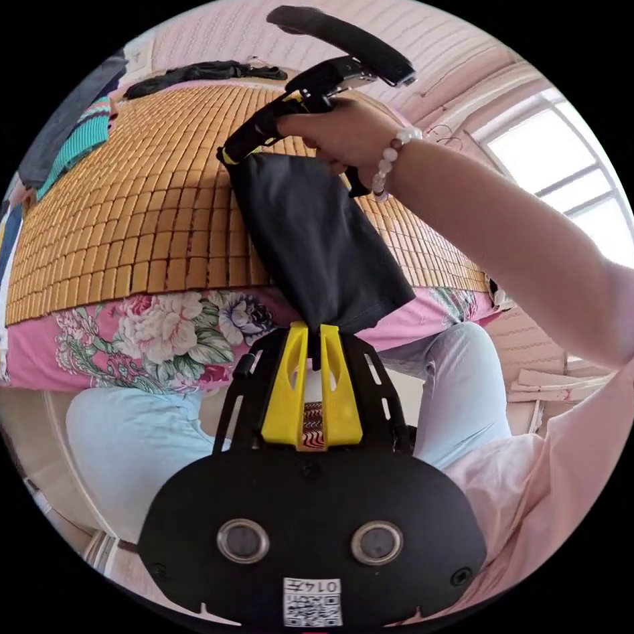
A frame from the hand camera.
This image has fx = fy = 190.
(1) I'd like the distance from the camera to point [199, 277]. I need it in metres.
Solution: Approx. 0.204 m
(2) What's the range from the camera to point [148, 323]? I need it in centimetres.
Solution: Approx. 17.0 cm
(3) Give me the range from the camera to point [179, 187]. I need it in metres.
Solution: Approx. 0.204 m
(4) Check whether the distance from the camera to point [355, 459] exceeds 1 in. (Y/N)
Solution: Y
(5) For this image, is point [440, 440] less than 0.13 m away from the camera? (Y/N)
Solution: N
